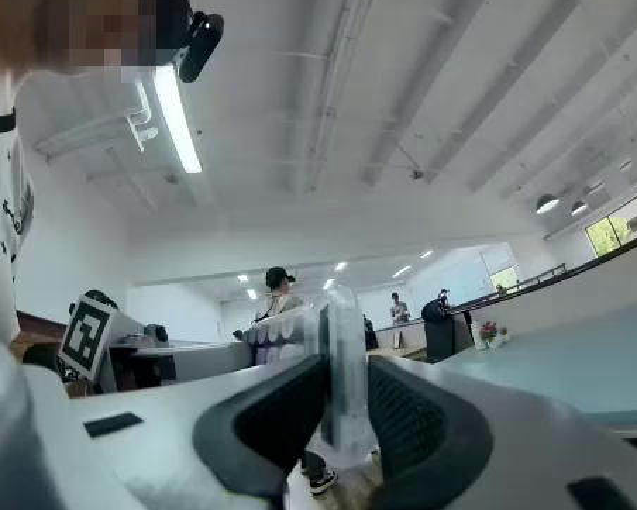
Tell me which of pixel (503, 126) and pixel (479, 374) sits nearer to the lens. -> pixel (479, 374)
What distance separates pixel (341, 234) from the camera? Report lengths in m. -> about 3.36 meters
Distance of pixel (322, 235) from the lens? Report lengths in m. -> about 3.28 meters
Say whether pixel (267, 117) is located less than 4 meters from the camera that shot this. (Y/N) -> Y
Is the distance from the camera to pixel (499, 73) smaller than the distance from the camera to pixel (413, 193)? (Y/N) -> Y
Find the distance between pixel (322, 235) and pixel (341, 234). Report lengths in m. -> about 0.33 meters
